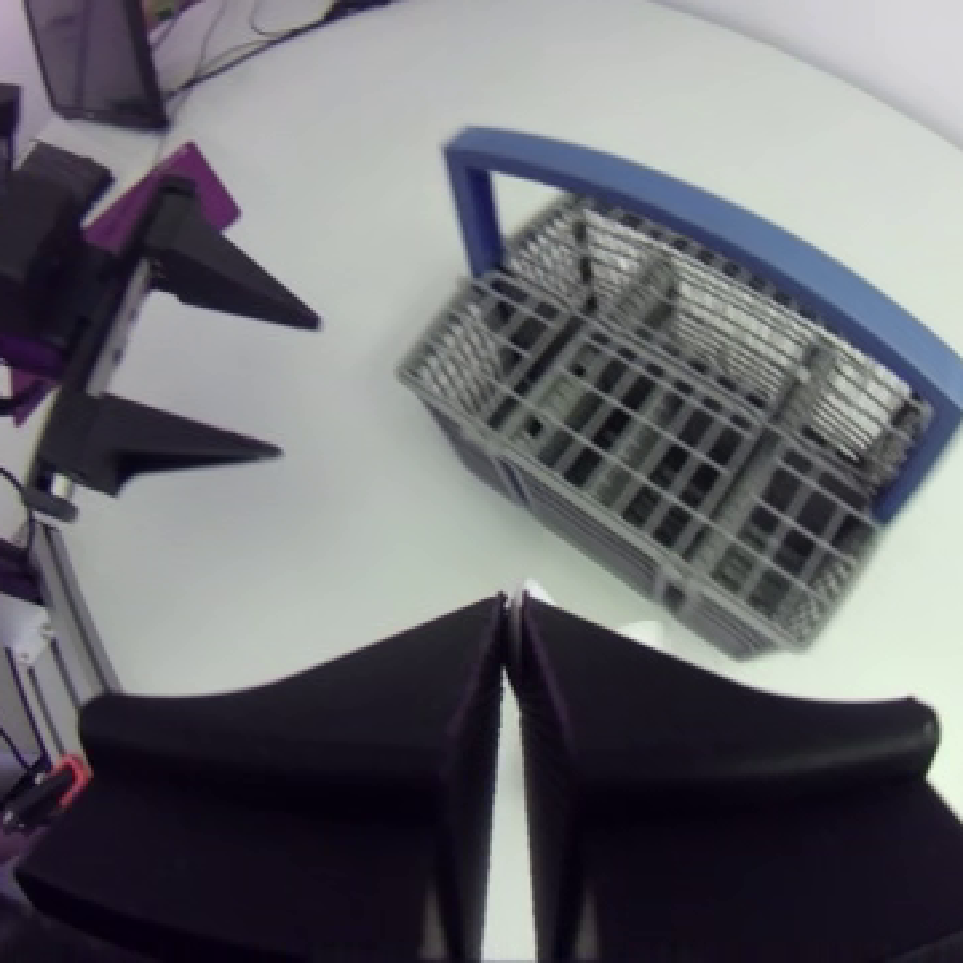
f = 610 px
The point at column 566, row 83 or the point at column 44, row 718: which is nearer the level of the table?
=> It's the point at column 566, row 83.
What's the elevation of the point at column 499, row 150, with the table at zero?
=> Its height is 8.3 in.
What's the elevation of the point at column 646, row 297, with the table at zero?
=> Its height is 4.5 in.
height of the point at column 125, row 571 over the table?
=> Its height is 0.0 in.
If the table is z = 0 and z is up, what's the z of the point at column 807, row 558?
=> It's 4.6 in up.
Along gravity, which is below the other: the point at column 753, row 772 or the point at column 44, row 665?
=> It's the point at column 44, row 665.
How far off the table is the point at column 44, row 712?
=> It's 1.3 in up.
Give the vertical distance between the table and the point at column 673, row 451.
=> It's 4.4 in up.
